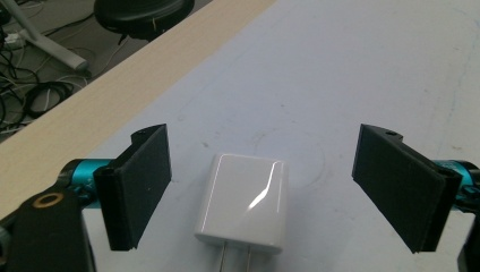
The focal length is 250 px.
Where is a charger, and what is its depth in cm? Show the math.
Position in the image: (243, 201)
Edges: (200, 210), (284, 215)
Apparent size = √((284 − 200)² + (215 − 210)²) = 84 px
True size ≈ 4.4 cm
Distance from the camera = focal length × true size ÷ apparent size = 250 × 4.4 ÷ 84 = 13.1 cm
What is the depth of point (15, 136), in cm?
20.8
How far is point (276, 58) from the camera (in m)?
0.234
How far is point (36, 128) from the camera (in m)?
0.211
